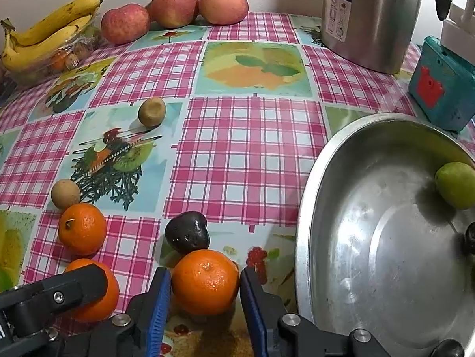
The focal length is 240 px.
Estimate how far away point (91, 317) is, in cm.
12.3
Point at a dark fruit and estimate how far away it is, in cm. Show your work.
Position in the image: (186, 231)
Edges: (166, 239), (206, 227)
Span in the image = √((206 − 166)² + (239 − 227)²) = 42 px
Real span ≈ 2.5 cm
Distance = focal length × real span ÷ span in the image = 240 × 2.5 ÷ 42 = 14.3 cm
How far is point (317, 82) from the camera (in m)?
0.199
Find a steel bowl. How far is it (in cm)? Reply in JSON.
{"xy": [342, 194], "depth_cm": 14.2}
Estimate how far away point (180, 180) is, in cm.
17.6
